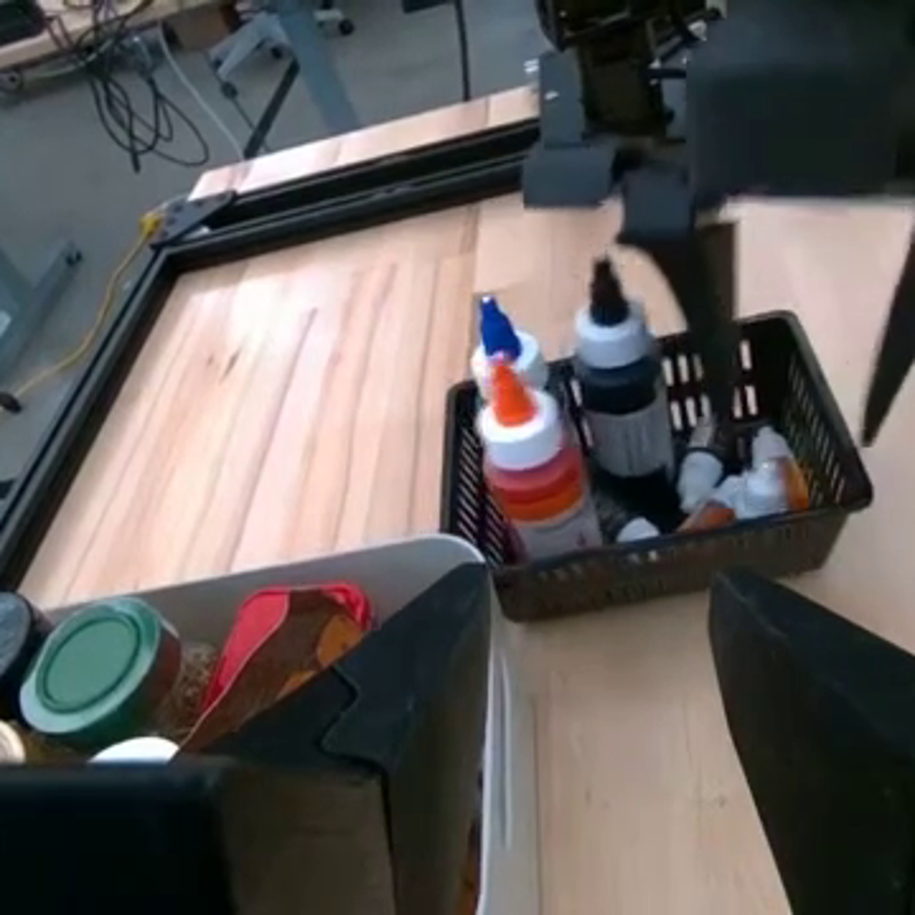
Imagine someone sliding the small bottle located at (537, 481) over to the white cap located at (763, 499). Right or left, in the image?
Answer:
right
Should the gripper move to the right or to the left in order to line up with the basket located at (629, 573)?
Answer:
right
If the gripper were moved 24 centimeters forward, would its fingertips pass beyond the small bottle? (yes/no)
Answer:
yes
